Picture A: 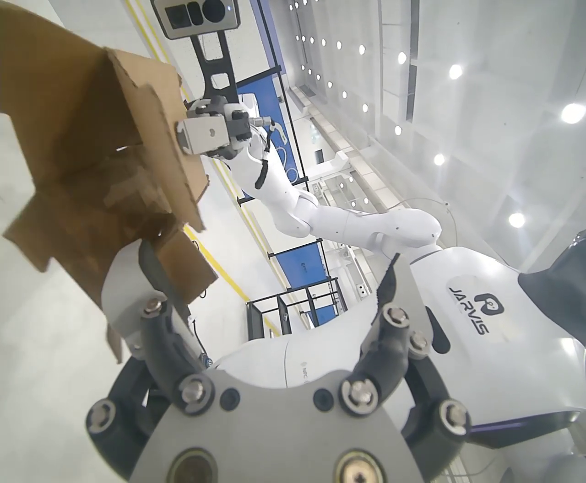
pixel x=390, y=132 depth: 486 cm
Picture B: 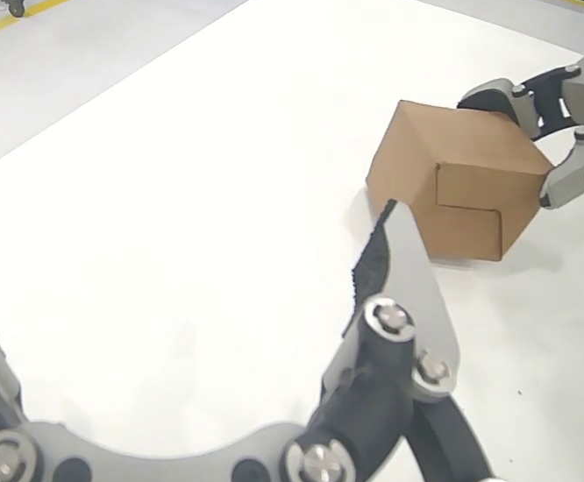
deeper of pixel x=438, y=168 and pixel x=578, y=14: Pixel x=578, y=14
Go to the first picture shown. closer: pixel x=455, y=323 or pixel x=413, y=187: Pixel x=455, y=323
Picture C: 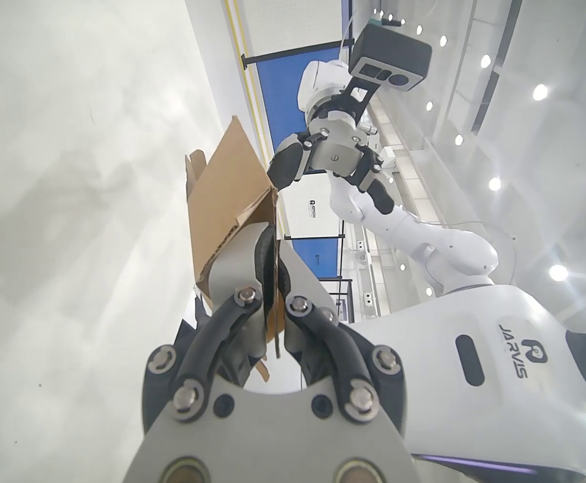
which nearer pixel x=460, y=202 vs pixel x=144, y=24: Pixel x=144, y=24
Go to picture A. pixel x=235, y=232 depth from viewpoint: 297 cm
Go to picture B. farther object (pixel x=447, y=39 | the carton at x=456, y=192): Pixel x=447, y=39
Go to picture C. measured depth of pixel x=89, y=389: 21 cm
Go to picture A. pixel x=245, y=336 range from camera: 225 cm
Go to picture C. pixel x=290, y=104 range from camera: 284 cm
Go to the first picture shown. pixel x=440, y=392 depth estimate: 7 cm
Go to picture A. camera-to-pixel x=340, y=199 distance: 607 cm
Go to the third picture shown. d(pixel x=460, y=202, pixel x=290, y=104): 392 cm
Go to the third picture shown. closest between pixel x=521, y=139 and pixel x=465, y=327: Pixel x=465, y=327
